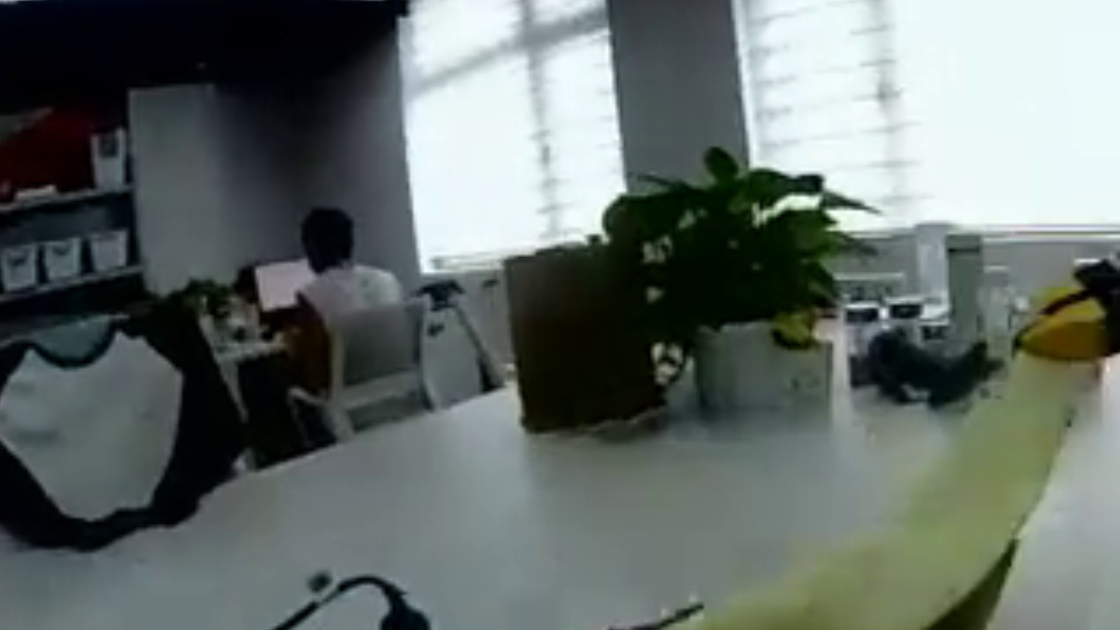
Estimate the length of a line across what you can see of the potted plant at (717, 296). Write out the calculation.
True span: about 31.5 cm
Opposite edges: (700, 391), (741, 171)
Apparent span = sqrt((741 - 700)^2 + (391 - 171)^2) = 224 px
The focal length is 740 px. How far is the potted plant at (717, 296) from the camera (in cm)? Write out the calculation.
Depth = focal length * true span / apparent span = 740 * 31.5 / 224 = 104.1 cm
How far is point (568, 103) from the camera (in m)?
3.357
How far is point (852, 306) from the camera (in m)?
1.123
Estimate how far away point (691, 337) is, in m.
1.034
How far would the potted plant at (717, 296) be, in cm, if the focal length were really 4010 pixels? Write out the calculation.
Depth = focal length * true span / apparent span = 4010 * 31.5 / 224 = 563.9 cm
